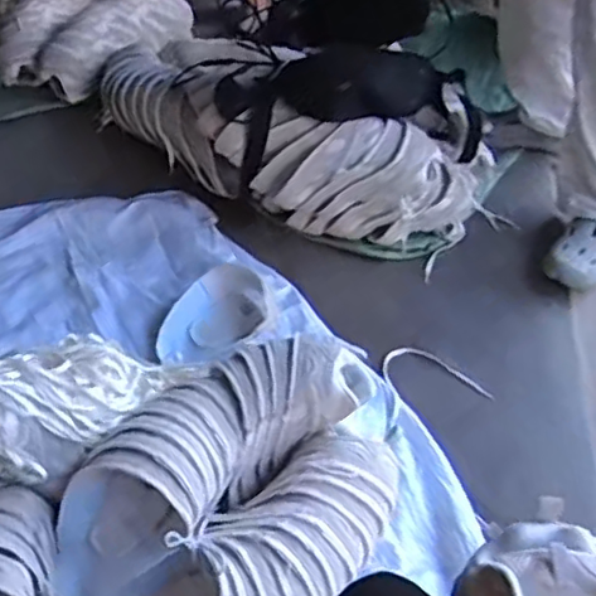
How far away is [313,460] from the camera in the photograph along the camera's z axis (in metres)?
1.003

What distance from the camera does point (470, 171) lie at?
143.8 cm

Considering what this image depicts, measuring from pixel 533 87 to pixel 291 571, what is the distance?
3.528ft

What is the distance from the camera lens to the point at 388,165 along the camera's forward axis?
1.342 m

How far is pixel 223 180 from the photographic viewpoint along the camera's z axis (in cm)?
150.7

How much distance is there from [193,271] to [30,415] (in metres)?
0.559

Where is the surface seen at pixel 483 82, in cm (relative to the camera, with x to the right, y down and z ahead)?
(39.2, -46.0, 169.7)

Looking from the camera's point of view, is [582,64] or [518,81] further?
[518,81]

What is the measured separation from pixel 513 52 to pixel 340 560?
106.0cm

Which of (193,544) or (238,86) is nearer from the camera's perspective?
(193,544)

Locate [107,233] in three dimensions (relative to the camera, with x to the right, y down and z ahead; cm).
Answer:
(-37.3, -12.6, 147.0)

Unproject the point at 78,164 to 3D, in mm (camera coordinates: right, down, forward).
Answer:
(-468, -285, 1597)

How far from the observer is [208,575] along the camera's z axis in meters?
0.892

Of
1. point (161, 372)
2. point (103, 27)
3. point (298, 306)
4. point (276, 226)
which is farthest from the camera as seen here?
point (103, 27)

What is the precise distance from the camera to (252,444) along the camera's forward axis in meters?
1.003

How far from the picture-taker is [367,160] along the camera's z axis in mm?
1305

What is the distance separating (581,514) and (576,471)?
64mm

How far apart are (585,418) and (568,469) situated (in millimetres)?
96

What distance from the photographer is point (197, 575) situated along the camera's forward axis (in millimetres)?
920

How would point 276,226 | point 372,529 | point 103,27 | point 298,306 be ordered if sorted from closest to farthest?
point 372,529 < point 298,306 < point 276,226 < point 103,27

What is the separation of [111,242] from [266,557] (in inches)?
29.96

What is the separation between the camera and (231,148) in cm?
141.2

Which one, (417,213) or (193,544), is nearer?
(193,544)
